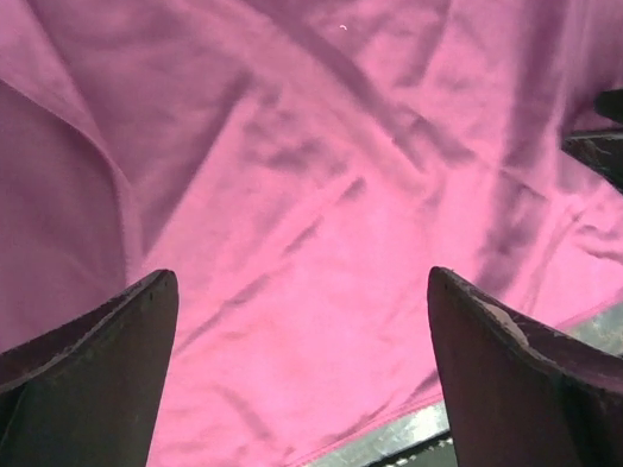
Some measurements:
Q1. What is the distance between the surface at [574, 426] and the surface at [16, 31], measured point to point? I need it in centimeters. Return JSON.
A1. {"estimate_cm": 21.4}

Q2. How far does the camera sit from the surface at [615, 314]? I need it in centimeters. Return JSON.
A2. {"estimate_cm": 39.3}

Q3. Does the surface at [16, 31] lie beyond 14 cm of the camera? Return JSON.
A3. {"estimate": true}

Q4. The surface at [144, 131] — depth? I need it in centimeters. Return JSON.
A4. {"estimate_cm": 21.7}

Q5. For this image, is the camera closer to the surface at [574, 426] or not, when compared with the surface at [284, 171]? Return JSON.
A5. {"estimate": true}

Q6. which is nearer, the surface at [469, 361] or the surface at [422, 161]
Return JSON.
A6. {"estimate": "surface at [469, 361]"}

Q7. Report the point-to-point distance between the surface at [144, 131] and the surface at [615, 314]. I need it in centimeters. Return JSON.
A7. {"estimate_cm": 36.5}

